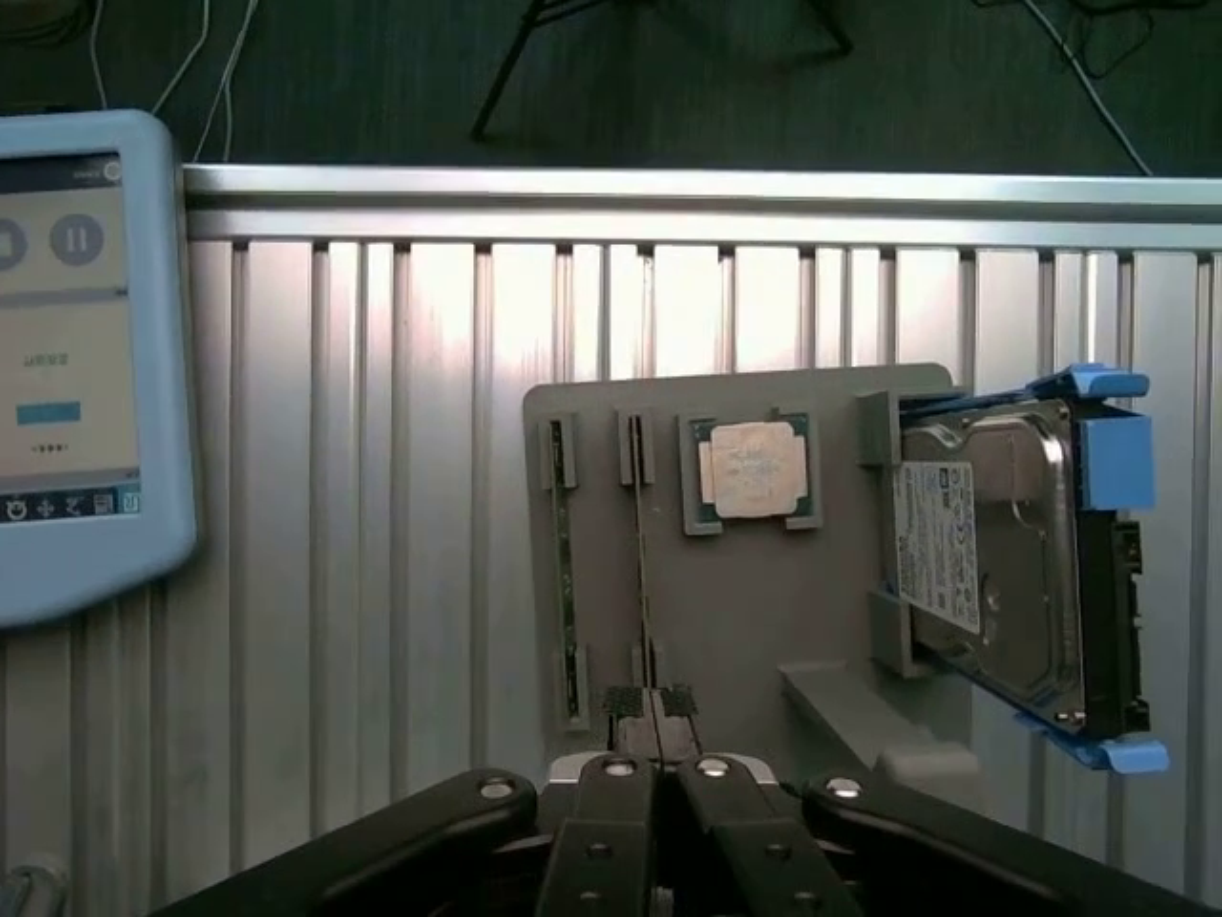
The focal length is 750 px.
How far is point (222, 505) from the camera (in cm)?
36.7
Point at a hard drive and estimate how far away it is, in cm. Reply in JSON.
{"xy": [1016, 577], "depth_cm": 24.1}
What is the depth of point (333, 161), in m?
1.205
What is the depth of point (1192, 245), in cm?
37.0
